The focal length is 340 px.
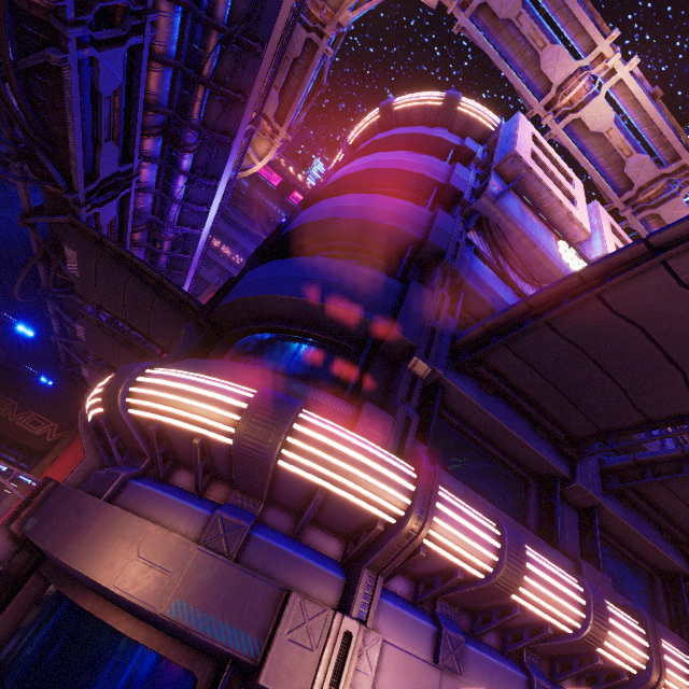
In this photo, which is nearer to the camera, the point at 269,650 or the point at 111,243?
the point at 269,650

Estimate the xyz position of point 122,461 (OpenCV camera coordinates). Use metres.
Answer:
(-3.37, 1.77, 5.23)

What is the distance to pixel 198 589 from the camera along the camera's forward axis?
3.54 meters

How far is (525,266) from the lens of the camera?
350 inches

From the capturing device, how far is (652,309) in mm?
5156

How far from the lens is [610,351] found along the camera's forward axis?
5.93 m

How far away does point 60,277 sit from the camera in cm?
1434

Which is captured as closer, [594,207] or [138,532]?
[138,532]

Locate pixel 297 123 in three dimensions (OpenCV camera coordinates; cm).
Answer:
(-223, -1055, 1642)

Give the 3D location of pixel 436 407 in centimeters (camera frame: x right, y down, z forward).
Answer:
(169, 116, 634)

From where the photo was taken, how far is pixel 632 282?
498 centimetres

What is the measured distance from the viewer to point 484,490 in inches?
275

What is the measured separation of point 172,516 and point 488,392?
593 centimetres

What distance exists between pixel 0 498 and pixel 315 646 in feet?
89.6

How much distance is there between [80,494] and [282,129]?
55.6 feet

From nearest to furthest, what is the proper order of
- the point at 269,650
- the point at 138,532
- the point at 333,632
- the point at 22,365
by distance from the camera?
the point at 269,650, the point at 333,632, the point at 138,532, the point at 22,365

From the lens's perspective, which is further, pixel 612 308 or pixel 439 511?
pixel 612 308

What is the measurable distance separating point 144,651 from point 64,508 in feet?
6.54

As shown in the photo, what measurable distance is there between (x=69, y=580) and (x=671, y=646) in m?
9.29

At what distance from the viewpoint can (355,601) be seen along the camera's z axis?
381 cm

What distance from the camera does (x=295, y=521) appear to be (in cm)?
436

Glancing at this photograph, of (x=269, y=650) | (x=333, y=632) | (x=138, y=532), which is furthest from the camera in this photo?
(x=138, y=532)

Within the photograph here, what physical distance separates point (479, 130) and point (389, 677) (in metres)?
15.0
